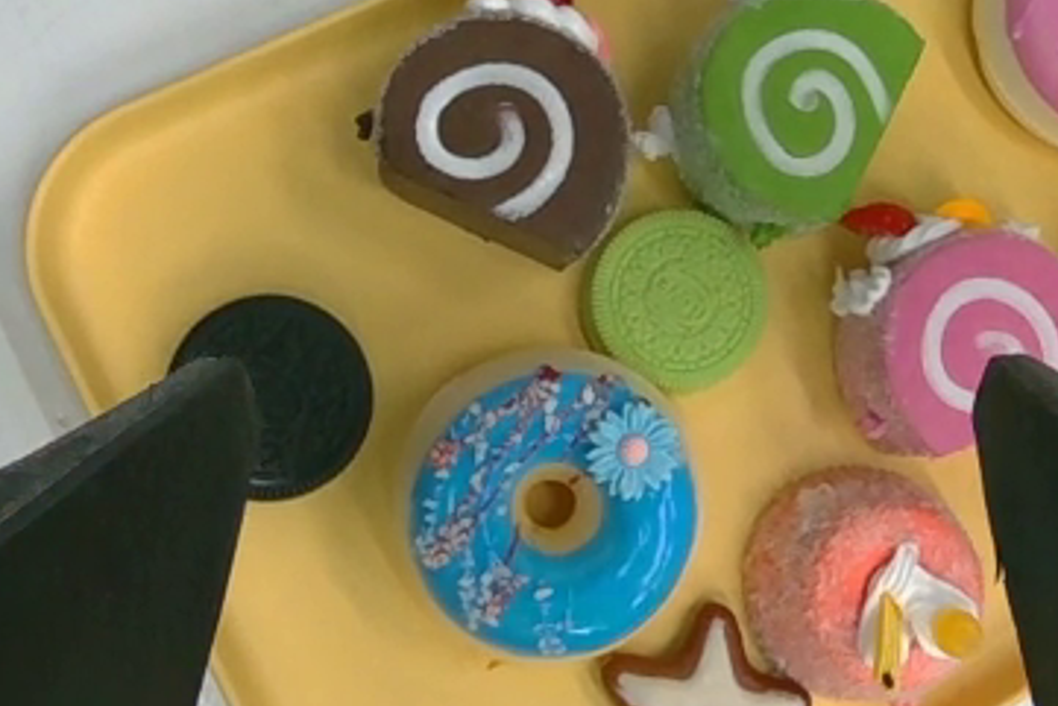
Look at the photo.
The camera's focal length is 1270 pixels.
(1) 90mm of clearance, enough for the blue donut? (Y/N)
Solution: Y
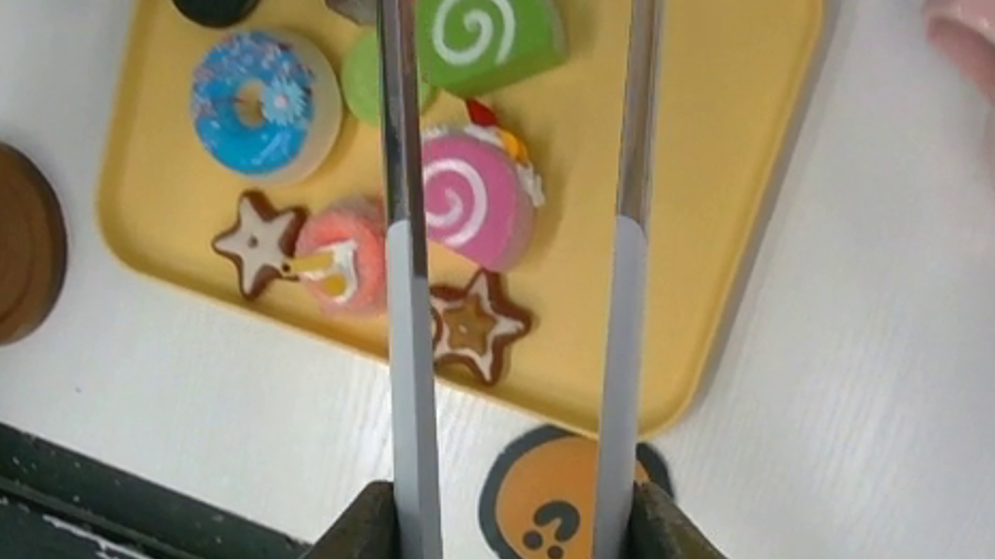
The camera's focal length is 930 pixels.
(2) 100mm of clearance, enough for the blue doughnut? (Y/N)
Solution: Y
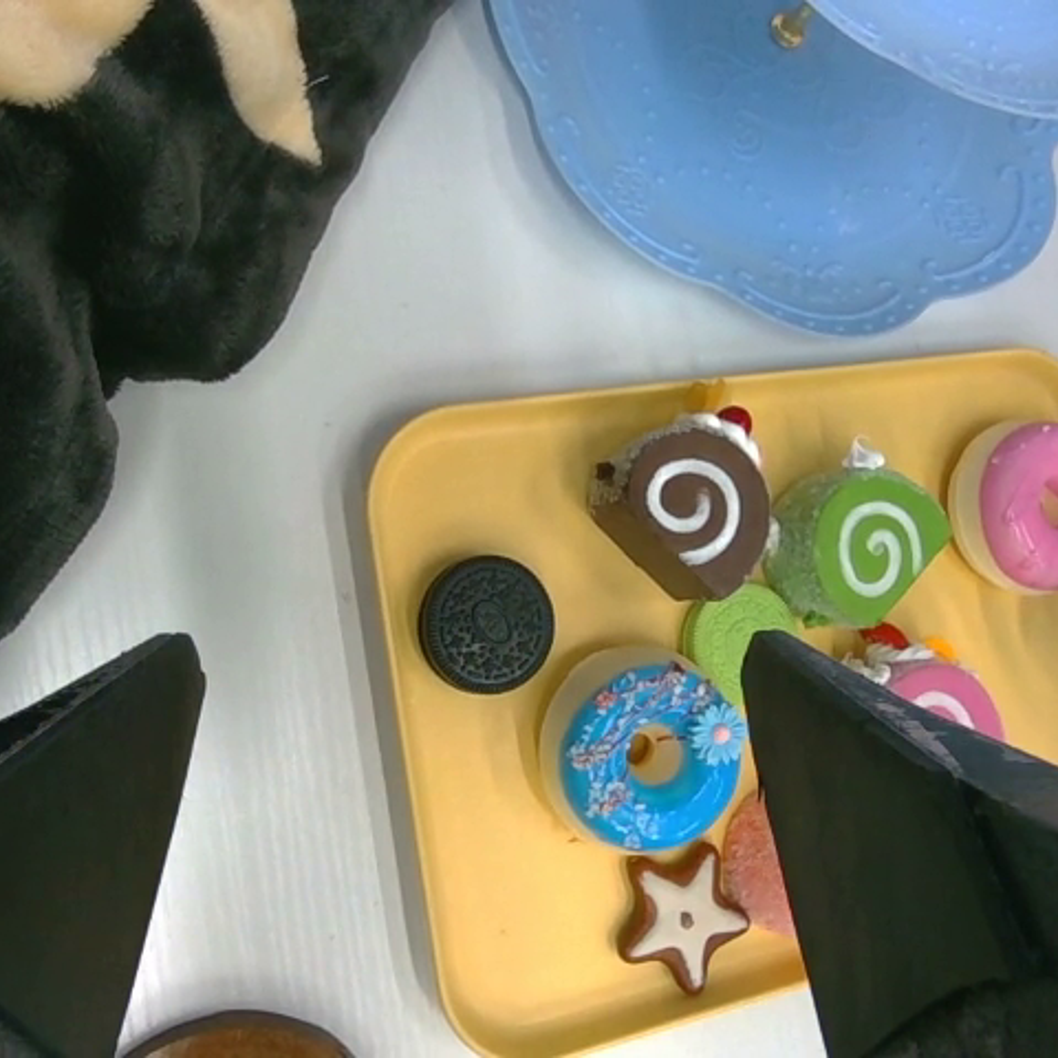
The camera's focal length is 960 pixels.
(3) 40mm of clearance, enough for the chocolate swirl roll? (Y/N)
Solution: N
